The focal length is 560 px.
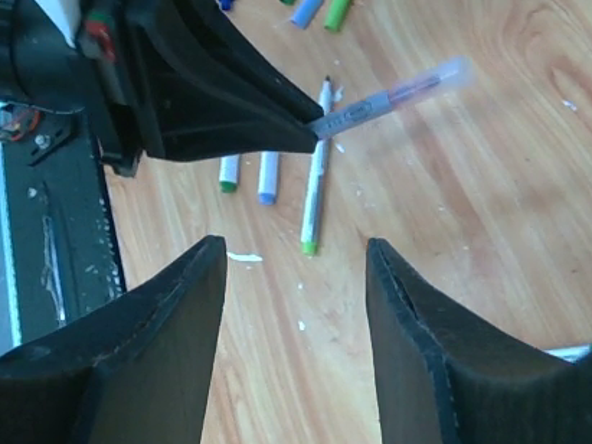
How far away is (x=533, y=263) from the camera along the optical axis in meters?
0.316

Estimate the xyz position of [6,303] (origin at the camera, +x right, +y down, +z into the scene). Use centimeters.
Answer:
(-26.8, 7.5, 53.5)

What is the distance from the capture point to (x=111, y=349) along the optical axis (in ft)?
0.260

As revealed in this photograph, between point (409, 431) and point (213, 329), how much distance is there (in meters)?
0.065

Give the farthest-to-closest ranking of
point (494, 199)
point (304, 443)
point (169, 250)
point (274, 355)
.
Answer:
point (169, 250)
point (274, 355)
point (304, 443)
point (494, 199)

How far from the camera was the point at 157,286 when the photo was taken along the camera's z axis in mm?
109

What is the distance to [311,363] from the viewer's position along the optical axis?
370 millimetres

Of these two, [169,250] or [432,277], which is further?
[169,250]

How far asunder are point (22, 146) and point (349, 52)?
0.368 metres

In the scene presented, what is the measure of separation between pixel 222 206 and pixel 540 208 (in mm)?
232

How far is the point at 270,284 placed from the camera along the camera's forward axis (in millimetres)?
400

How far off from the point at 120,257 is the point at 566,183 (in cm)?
35.0

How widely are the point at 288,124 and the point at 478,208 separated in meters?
0.137

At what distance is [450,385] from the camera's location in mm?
63

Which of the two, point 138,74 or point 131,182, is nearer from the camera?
point 138,74

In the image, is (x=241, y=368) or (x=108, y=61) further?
(x=241, y=368)

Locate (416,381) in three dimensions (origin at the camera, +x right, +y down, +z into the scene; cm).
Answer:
(1.7, 2.2, 7.9)

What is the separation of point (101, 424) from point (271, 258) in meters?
0.337

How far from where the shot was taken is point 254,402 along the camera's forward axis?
1.263 feet

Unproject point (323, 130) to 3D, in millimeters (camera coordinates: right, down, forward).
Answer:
(14, -47, 284)

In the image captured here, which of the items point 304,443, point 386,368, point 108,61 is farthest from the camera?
point 304,443

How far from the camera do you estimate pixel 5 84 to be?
0.248 m

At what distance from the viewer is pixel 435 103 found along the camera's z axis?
368mm
